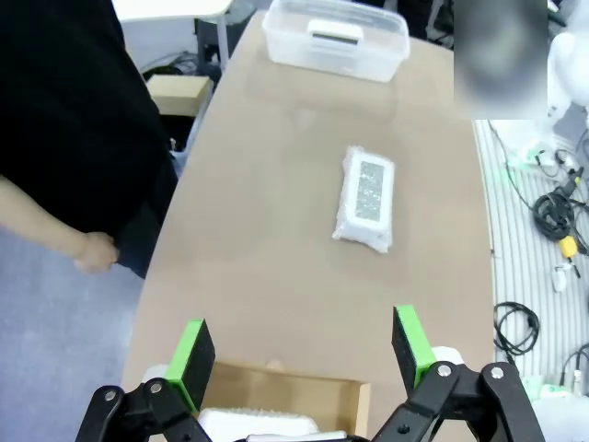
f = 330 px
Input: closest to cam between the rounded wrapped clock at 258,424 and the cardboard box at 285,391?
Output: The rounded wrapped clock.
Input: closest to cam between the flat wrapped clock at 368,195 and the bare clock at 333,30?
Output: The flat wrapped clock.
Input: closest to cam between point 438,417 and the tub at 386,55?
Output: Point 438,417.
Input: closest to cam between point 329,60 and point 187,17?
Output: Point 329,60.
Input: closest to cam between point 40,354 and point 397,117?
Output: Point 397,117.
